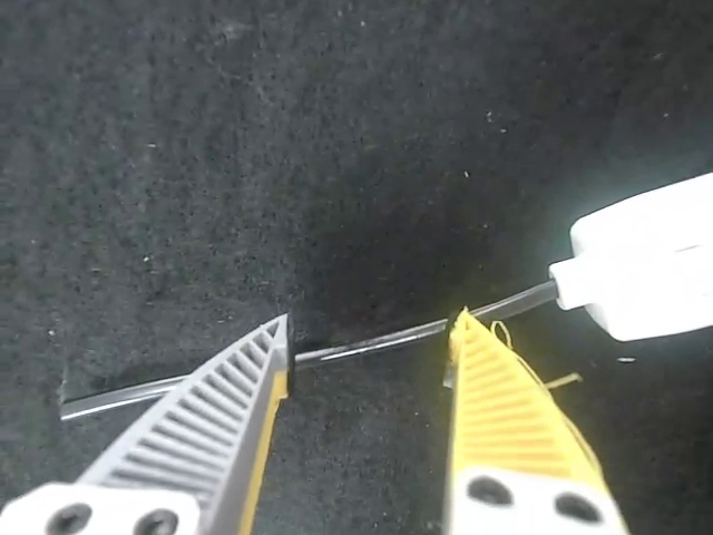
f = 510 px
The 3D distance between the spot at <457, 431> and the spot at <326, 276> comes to 0.06 m.
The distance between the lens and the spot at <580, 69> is 0.11 m.
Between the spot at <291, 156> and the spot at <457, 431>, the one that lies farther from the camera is the spot at <291, 156>.
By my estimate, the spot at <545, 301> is 0.13 m from the camera.
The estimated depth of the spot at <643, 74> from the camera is 0.11 m.
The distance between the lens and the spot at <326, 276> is 0.13 m.
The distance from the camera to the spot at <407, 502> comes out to 0.15 m.
